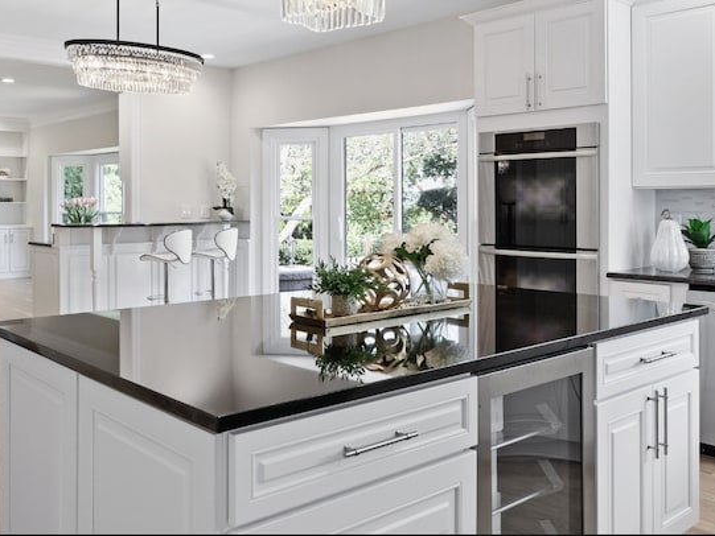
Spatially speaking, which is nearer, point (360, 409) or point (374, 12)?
point (360, 409)

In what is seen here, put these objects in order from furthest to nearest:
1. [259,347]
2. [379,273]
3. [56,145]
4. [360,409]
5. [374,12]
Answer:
[56,145]
[374,12]
[379,273]
[259,347]
[360,409]

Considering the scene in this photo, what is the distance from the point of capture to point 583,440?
203 cm

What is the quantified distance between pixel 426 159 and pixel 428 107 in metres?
0.59

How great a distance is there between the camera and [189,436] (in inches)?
52.0

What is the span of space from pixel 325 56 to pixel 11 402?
4.89m

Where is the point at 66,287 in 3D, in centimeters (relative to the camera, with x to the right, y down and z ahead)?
(-243, 16, 611)

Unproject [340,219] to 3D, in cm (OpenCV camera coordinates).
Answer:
(-16, -45, 687)

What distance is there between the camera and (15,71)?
7.94m

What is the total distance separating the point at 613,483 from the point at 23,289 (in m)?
10.2

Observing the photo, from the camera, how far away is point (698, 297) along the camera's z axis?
11.9 ft

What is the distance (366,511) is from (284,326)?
2.82 ft

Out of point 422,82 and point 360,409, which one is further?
point 422,82

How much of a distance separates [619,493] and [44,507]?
156 centimetres

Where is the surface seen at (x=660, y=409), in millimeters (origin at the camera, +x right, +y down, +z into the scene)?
(953, 447, 2307)

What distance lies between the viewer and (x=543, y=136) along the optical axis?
415 cm

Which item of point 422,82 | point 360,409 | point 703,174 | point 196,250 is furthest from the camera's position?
point 196,250

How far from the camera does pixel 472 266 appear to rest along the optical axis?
16.2 feet

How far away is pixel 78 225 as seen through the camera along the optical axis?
20.1 feet

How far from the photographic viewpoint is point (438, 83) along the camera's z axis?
5436 millimetres

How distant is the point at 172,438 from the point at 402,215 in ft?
16.5

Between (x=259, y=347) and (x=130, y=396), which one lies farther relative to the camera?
(x=259, y=347)

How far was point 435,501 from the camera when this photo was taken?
1.61 m
